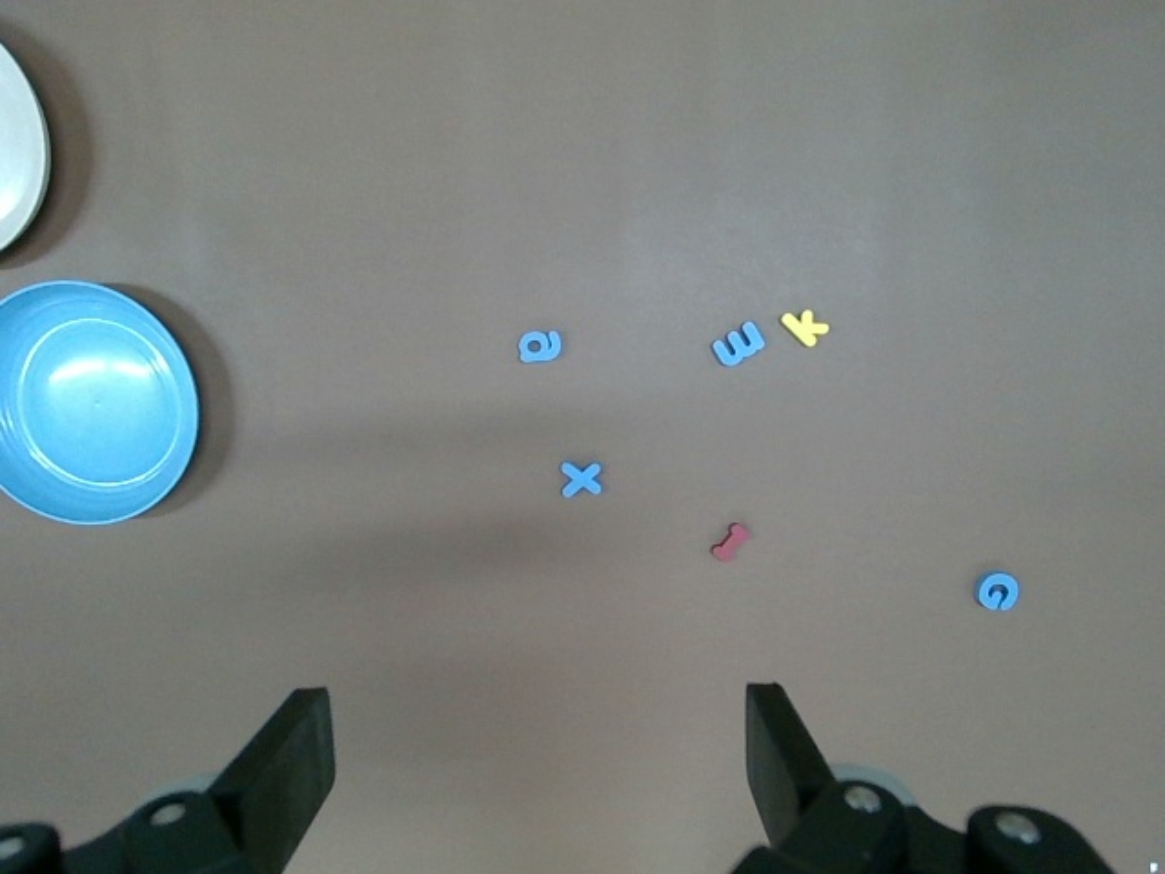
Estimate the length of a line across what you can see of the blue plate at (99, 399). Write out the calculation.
Physical size ≈ 19.4 cm
Opposite edges: (99, 286), (99, 523)
Apparent size = 523 - 286 = 237 px
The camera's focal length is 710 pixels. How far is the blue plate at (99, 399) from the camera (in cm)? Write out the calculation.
Depth = focal length × physical size / apparent size = 710 × 19.4 / 237 = 58.1 cm
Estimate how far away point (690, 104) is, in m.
0.542
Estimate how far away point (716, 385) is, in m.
0.569
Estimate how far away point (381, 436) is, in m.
0.586
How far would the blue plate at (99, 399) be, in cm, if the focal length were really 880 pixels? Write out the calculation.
Depth = focal length × physical size / apparent size = 880 × 19.4 / 237 = 72.0 cm
